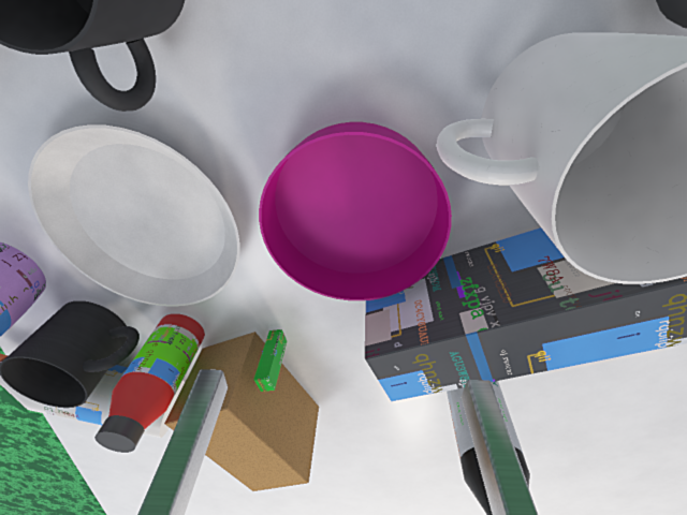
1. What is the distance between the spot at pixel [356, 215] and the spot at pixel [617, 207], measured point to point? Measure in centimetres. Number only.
16
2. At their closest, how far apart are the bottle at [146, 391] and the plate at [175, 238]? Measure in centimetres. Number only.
3
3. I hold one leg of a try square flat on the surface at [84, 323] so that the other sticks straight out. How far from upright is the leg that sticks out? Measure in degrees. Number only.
88
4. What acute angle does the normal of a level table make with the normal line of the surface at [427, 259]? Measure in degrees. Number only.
85
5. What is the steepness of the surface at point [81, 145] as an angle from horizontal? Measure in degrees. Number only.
45
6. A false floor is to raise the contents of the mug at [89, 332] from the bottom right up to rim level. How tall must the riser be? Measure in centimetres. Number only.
7
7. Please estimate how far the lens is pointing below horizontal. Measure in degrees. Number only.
55
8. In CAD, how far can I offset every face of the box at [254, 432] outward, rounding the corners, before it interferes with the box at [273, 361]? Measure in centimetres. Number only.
1
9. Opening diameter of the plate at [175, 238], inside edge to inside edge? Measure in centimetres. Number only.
15
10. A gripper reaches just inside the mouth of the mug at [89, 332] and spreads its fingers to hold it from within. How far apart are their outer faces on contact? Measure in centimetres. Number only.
7
